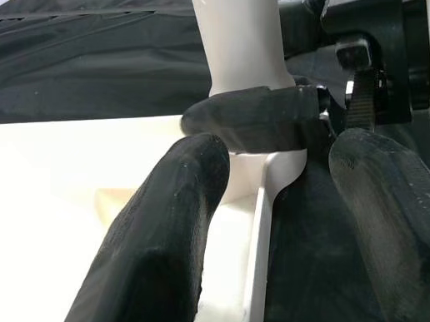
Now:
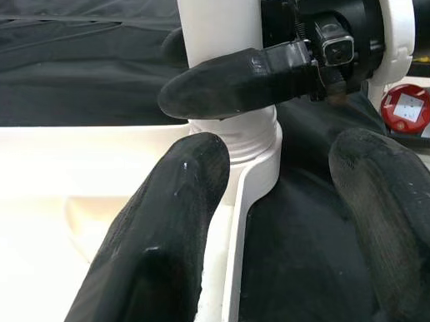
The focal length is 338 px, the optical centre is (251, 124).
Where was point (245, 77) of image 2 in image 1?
moved
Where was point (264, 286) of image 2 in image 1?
[299, 271]
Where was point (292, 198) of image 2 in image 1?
[327, 182]
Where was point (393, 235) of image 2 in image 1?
on the gripper
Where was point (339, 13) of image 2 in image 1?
moved
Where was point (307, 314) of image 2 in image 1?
[343, 300]
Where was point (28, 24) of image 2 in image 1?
[69, 19]
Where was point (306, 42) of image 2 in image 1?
moved
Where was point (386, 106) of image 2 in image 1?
out of view
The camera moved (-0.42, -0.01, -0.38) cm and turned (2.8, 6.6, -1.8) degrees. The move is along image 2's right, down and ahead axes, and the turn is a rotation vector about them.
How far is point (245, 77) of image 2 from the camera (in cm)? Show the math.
Same point in image 1: it moved, so can't triangulate
Estimated depth ≈ 12.5 cm
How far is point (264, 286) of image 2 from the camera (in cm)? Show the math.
Same point in image 1: (299, 271)
Lens distortion: small
With the camera's turn undone = (299, 271) rotated by (-2.8, -6.6, 1.8) degrees = (255, 291)
Parallax in x = 255 - 264 = -9 px, too small to triangulate
Estimated depth ≈ 16.1 cm
